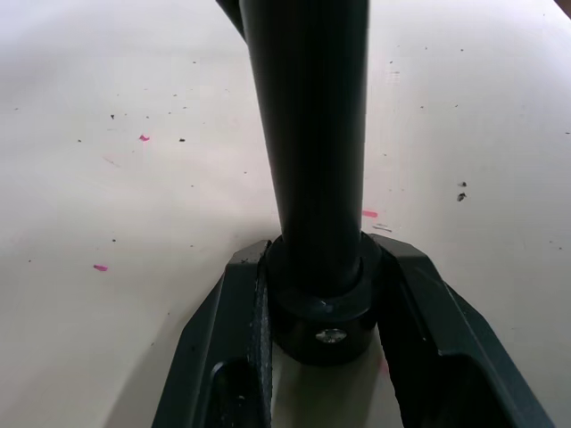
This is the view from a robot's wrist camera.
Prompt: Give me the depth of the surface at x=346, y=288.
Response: About 7.3 centimeters.

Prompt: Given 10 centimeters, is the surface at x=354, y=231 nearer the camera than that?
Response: Yep.

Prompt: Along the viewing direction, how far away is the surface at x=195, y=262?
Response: About 10.7 centimeters.

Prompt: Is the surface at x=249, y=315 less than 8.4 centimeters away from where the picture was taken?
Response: Yep.

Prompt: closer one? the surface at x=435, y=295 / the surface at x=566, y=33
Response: The surface at x=435, y=295.

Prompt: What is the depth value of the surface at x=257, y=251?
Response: About 8.4 centimeters.

